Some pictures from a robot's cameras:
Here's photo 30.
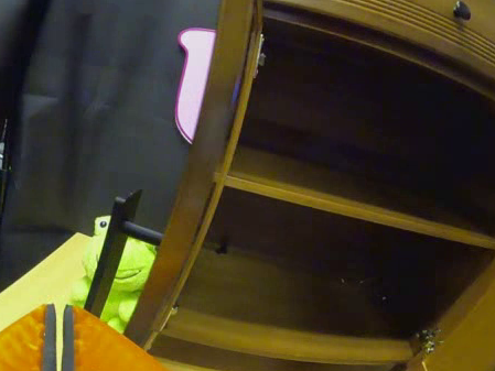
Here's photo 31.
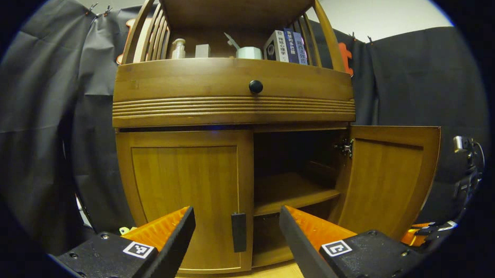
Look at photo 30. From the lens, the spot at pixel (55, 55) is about 59.2 centimeters away.
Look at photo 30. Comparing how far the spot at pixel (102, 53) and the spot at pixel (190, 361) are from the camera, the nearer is the spot at pixel (190, 361).
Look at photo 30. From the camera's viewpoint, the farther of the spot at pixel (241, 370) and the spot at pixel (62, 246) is the spot at pixel (62, 246).
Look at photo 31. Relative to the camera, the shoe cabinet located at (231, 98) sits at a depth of 28.8 centimeters.
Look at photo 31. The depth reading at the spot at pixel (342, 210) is 39.5 centimeters.
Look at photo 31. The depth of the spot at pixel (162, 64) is 25.4 centimeters.
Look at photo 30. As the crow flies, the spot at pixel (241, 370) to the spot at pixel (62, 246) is 51.9 centimeters.
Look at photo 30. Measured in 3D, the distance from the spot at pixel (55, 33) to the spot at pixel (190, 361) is 75.4 centimeters.
